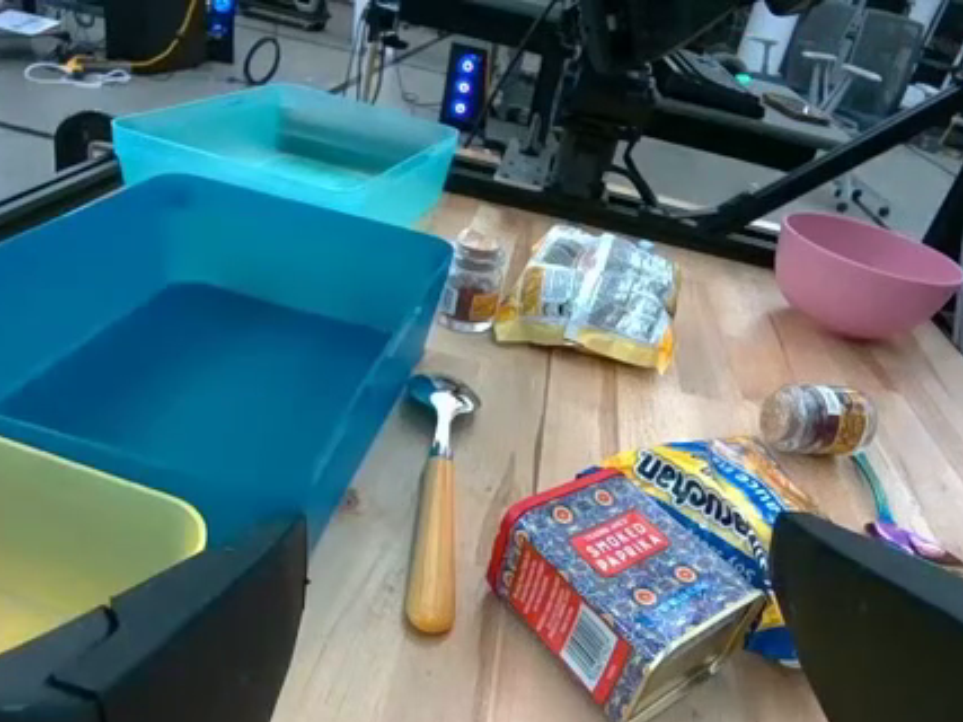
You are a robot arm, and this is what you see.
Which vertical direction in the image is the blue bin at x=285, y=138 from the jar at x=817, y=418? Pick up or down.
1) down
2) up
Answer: 2
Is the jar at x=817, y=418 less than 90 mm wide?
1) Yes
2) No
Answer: 1
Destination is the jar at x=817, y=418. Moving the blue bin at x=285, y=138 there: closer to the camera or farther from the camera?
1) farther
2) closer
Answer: 2
